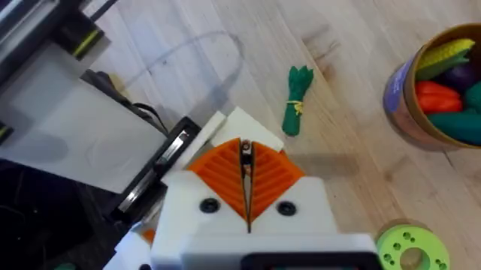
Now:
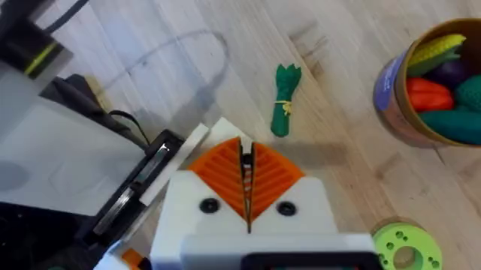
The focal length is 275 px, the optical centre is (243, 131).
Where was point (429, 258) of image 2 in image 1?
[436, 260]
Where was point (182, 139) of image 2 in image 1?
[200, 127]
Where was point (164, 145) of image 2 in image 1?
[184, 131]
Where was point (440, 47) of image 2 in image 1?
[449, 51]
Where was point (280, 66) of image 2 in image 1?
[293, 67]
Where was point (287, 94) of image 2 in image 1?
[299, 95]
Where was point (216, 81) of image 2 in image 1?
[230, 80]
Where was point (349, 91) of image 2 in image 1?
[360, 94]
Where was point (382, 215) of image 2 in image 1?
[390, 216]
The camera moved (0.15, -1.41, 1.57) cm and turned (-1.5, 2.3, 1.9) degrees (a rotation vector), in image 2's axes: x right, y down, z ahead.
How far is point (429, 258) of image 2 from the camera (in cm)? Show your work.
Same point in image 1: (436, 260)
Lens distortion: small
Without the rotation = (436, 260) rotated by (1.5, -2.3, -1.9) degrees = (422, 242)
Shift in y = 242 - 258 = -16 px
Pixels from centre = 242 - 131 = 111 px
Depth = (focal length · move down - pixels from centre · move ahead) / shift = (275 · (-1.41) - 111 · 1.57) / (-16) = (-387.75 - 174.27) / (-16) = -562.02 / (-16) = 35.1 cm
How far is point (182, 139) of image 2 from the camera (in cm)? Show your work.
Same point in image 1: (200, 127)
Lens distortion: small
Without the rotation = (200, 127) rotated by (1.5, -2.3, -1.9) degrees = (188, 121)
Shift in y = 121 - 139 = -18 px
Pixels from centre = 121 - 131 = -10 px
Depth = (focal length · move down - pixels from centre · move ahead) / shift = (275 · (-1.41) - (-10) · 1.57) / (-18) = (-387.75 - (-15.7)) / (-18) = -372.05 / (-18) = 20.7 cm
